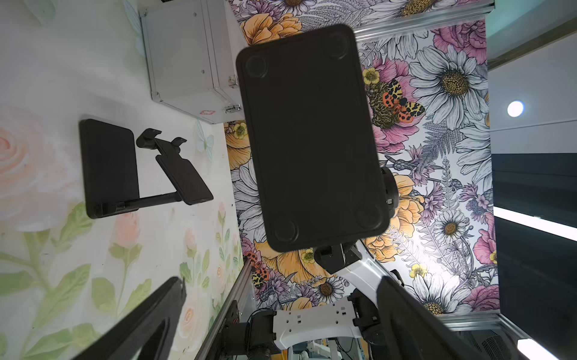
For a straight-on approach to the metal case at (187, 56), what lateral and vertical repositioning does the gripper need first? [meters]
Answer: Move 0.170 m to the left and 0.101 m up.
Should the TCP slide left or right to align with the open stand at (109, 168)?
Answer: Left!
From the camera, how far is the open stand at (109, 168)? [meters]
Answer: 0.265 m from the camera.
